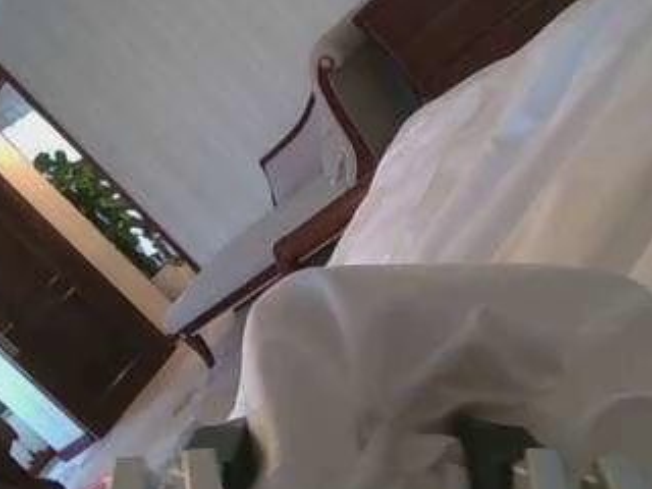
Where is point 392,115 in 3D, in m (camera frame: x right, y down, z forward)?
(0.287, -0.560, 3.479)

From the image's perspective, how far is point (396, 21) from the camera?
10.647ft

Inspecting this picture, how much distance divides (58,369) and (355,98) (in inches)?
112.32

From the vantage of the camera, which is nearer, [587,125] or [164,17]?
[587,125]

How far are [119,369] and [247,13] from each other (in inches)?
102.96

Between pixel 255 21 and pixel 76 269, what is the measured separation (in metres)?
2.264

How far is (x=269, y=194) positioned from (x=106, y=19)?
49.82 inches

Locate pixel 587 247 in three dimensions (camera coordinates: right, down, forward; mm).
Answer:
(145, 2, 443)

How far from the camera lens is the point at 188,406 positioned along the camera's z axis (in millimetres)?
4023

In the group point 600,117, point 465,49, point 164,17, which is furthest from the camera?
point 164,17

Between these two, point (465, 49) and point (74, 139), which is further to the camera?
point (74, 139)

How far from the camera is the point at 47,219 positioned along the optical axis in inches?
208.09

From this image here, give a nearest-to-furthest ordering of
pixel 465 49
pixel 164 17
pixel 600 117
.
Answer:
1. pixel 600 117
2. pixel 465 49
3. pixel 164 17

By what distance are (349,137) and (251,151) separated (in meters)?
1.184

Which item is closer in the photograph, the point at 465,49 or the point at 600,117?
the point at 600,117

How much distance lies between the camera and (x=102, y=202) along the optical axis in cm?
574.7

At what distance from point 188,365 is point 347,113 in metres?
2.167

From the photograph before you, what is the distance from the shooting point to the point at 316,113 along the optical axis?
151.04 inches

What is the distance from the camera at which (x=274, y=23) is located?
12.854ft

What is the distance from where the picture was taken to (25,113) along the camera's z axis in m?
5.012

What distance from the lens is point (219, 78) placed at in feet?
13.728

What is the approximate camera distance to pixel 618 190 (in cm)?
46.2

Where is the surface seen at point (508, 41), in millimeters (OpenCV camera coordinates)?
(705, -785, 3109)
